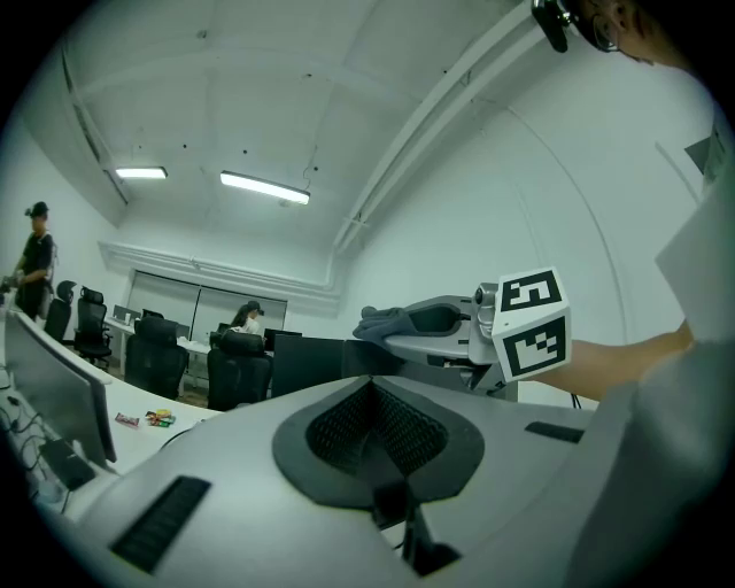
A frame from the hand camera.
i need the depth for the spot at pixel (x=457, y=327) 17.5 cm or so.
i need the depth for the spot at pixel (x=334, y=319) 340.5 cm or so.
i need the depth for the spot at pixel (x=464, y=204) 113.1 cm or so.
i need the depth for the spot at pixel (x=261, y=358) 122.1 cm or so.
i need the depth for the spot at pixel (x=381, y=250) 233.2 cm or so.
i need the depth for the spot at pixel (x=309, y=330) 314.1 cm or so.
